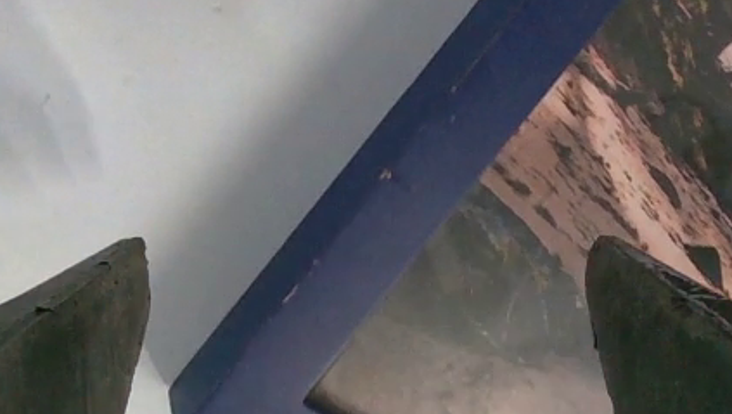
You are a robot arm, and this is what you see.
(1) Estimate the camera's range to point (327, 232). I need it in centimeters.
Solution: 17.0
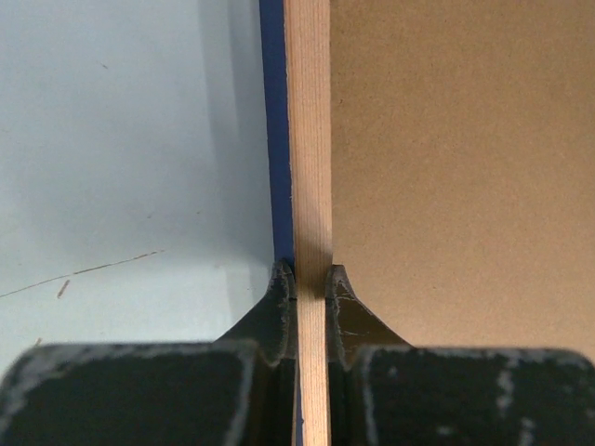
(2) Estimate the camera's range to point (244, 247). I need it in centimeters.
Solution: 14.9
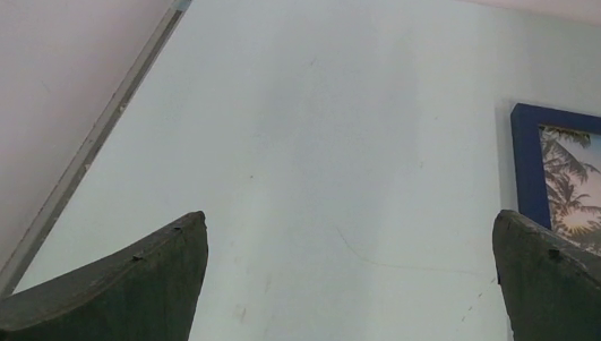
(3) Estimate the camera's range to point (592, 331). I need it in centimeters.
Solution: 8.3
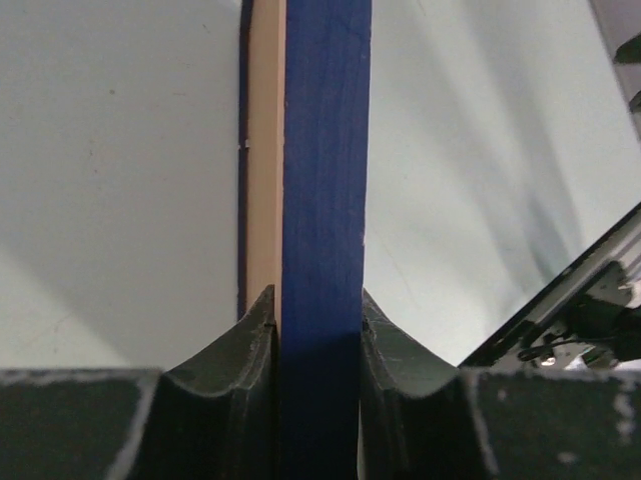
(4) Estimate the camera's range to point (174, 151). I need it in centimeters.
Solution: 40.0
